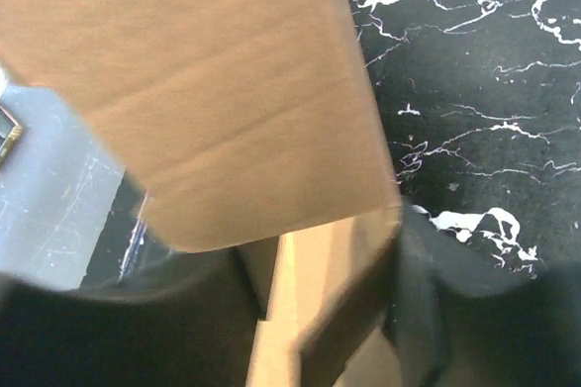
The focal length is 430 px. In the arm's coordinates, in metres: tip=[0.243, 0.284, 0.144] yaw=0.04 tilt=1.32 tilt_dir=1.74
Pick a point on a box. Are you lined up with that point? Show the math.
Box: at (170, 15)
Where the gripper would land if lowered straight down: (435, 259)
Gap right in the image: about 0.026 m (as if seen from straight overhead; perspective puts the point's pixel left of the landing spot)
Gap up in the image: about -0.002 m
Image right, in the arm's axes = (cos(yaw), sin(yaw)) = (cos(0.04), sin(0.04)) = (0.999, 0.040)
Image up, in the arm's axes = (-sin(yaw), cos(yaw)) = (-0.040, 0.999)
Move = gap right * image right + gap up * image up = 0.026 * (0.999, 0.040) + (-0.002) * (-0.040, 0.999) = (0.026, -0.001) m
New position = tip + move = (0.243, 0.284) + (0.026, -0.001) = (0.269, 0.283) m
Length of the move = sqrt(0.026^2 + (-0.001)^2) = 0.026 m
Lined up (within 0.02 m)? 0.026 >= 0.02, so no
